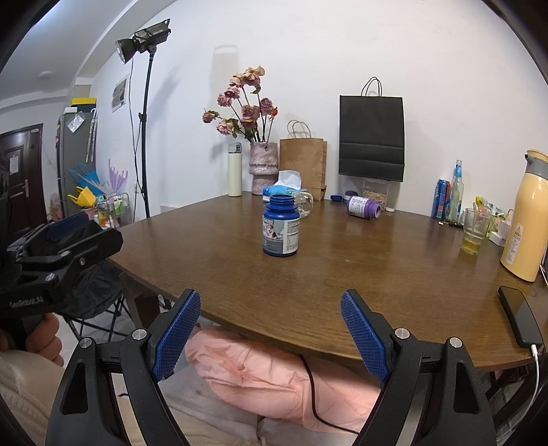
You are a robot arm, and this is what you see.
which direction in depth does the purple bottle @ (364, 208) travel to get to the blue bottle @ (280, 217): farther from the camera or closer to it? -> closer
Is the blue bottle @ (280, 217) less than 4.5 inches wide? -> yes
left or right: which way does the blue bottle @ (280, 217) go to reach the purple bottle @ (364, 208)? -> right
